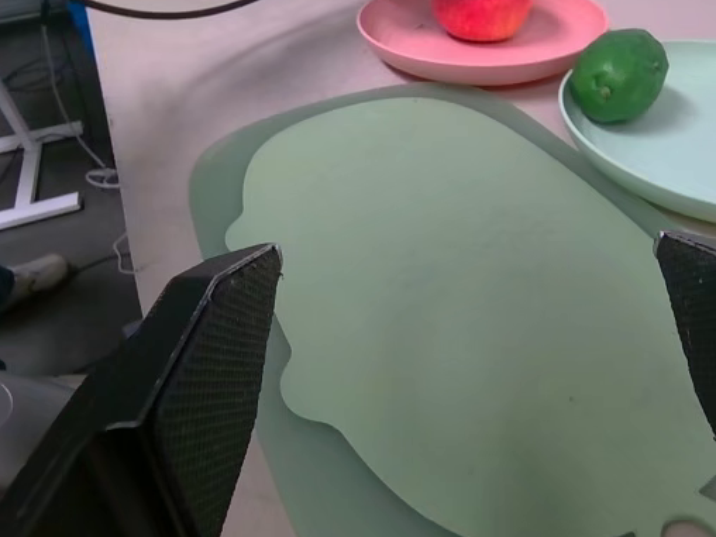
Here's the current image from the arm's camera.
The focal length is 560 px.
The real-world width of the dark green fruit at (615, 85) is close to 59 mm.
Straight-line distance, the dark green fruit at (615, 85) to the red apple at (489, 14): 128 mm.
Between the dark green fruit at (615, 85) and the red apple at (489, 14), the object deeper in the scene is the red apple.
